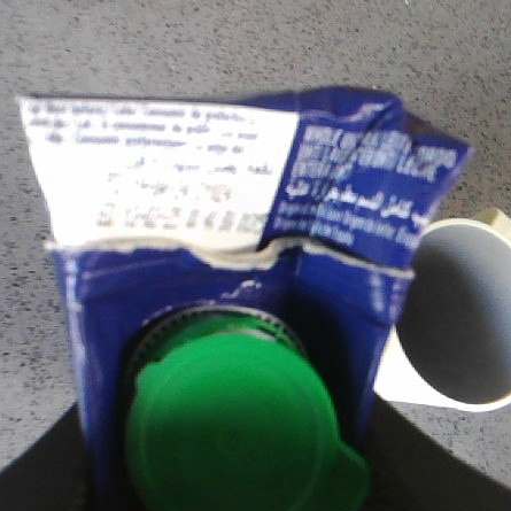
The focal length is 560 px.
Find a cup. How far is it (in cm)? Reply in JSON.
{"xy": [473, 317], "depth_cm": 28.6}
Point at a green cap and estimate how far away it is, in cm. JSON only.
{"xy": [239, 442], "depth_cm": 7.7}
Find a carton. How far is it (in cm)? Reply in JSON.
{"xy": [215, 185], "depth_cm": 7.5}
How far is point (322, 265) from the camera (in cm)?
8.5
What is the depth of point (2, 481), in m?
0.072
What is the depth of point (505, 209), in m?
0.388
